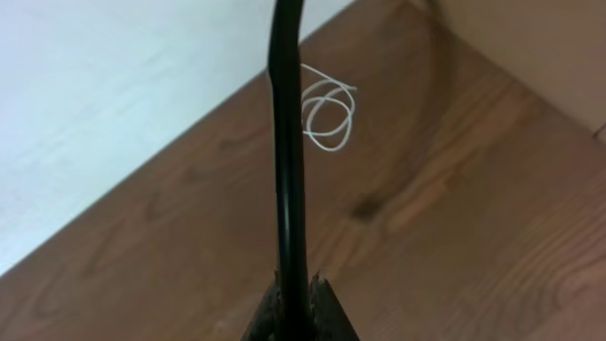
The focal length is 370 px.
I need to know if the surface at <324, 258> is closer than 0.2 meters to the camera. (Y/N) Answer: N
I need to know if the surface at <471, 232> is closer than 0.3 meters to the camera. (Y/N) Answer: N
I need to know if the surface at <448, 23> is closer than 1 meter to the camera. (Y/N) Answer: Y
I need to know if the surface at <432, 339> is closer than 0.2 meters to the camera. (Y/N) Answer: N
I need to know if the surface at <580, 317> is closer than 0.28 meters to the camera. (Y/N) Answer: N
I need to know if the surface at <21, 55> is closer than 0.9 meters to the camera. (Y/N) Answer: Y
